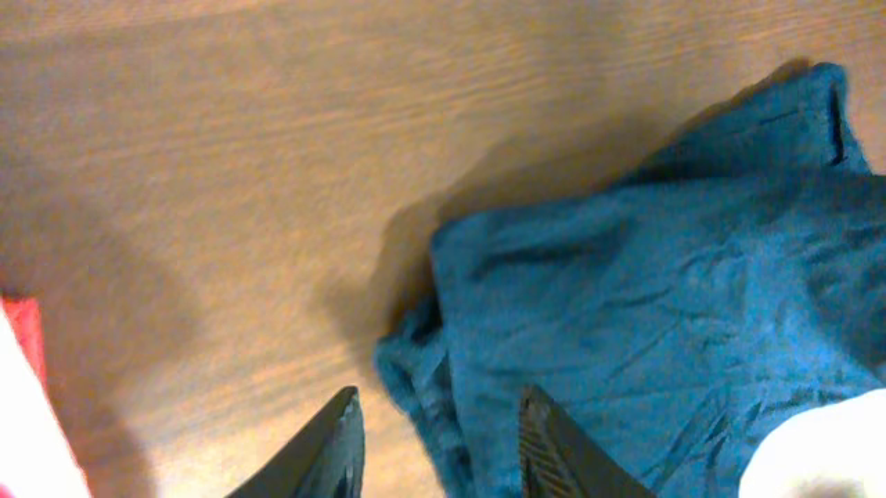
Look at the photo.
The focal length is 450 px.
* **hand lateral shift for the pink garment at pixel (42, 472) (cm):** left 23.4
* **end effector tip to the blue fabric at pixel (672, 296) distance (cm):** 29.1
* **forward gap from the gripper tips along the gripper's axis to the pink garment at pixel (42, 472) (cm):** 10.5
* **up/down move to align with the pink garment at pixel (42, 472) (tool frame) (cm):** down 16.0
